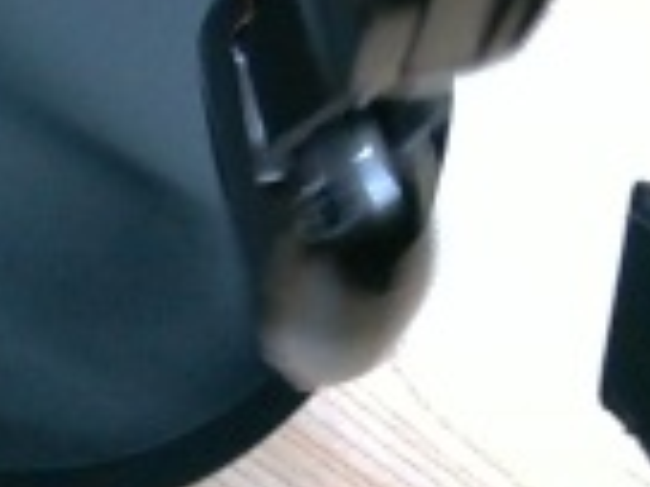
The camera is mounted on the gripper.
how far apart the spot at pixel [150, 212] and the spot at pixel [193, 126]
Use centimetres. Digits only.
1.9

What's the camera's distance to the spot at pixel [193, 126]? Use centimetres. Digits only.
20.6

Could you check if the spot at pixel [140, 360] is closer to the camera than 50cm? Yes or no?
yes

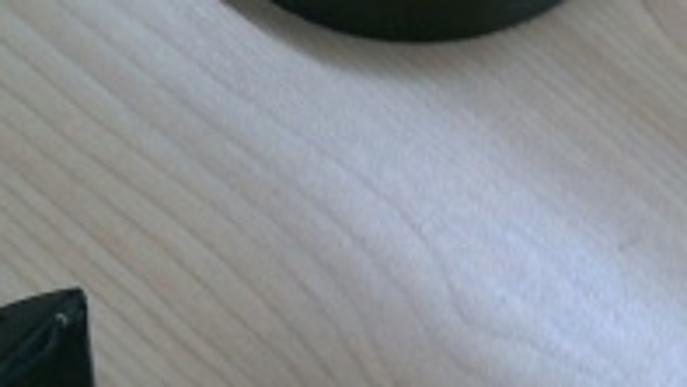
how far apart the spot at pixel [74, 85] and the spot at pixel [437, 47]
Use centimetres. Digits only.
10.5

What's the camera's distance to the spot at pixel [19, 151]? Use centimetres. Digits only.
21.9

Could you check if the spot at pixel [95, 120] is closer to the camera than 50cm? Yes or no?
yes

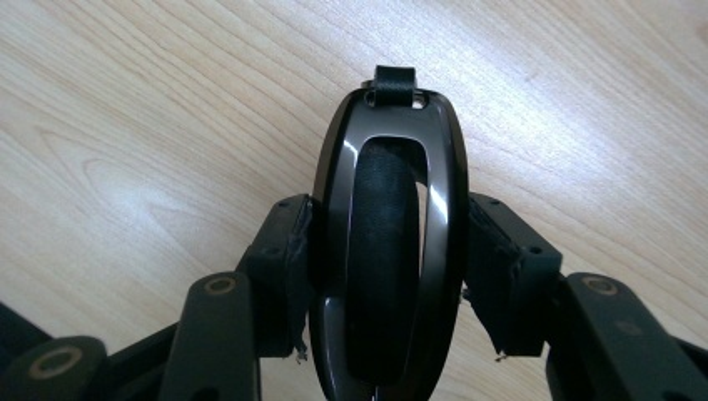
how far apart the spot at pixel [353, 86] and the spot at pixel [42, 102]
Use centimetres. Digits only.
16.7

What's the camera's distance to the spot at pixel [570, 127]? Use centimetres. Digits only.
17.9

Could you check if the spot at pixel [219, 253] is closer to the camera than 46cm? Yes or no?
yes

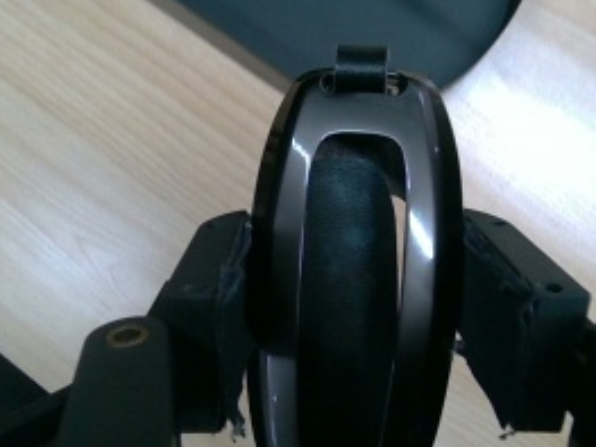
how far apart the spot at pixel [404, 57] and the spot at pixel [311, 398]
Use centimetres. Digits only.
23.4

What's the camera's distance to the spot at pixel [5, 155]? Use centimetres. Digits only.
32.6

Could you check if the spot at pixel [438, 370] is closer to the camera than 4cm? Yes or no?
no

